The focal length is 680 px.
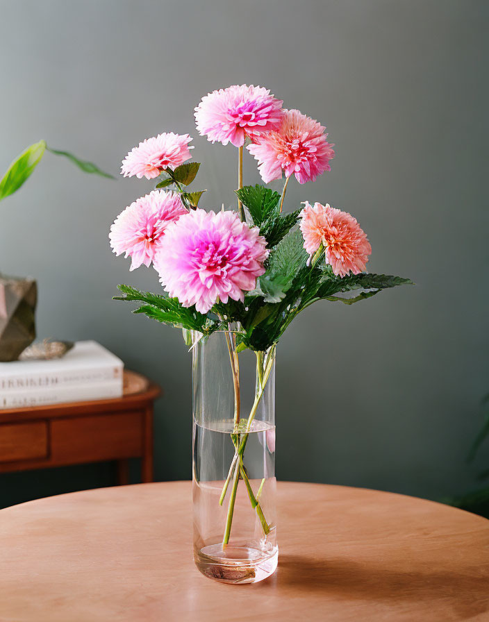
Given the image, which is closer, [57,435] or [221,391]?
[221,391]

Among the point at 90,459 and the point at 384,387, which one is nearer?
the point at 90,459

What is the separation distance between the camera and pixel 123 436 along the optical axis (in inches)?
57.7

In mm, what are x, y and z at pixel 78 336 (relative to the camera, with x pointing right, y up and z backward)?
(-418, -64, -1726)

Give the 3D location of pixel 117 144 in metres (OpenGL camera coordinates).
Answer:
(-0.31, 0.41, -1.69)

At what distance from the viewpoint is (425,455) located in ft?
7.00

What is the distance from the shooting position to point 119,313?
1.75 meters

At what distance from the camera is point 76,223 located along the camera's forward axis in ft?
5.53

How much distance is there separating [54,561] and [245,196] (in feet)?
1.60

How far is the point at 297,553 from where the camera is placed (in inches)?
33.7

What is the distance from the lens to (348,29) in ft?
6.11

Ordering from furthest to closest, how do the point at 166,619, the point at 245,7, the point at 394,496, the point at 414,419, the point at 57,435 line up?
the point at 414,419 > the point at 245,7 > the point at 57,435 > the point at 394,496 > the point at 166,619

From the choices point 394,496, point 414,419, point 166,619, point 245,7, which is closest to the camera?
point 166,619

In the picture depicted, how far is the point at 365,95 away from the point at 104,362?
3.44 feet

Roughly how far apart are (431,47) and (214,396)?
1.58 metres

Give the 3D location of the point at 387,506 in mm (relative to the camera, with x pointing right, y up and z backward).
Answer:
(213, -290, -1016)

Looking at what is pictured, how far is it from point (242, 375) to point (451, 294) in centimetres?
149

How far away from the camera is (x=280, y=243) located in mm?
747

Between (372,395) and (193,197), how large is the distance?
1419 millimetres

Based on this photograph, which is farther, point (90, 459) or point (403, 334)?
point (403, 334)

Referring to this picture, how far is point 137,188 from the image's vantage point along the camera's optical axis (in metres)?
1.72

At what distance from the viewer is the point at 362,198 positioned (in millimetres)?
1938

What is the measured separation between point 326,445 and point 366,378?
0.23 meters
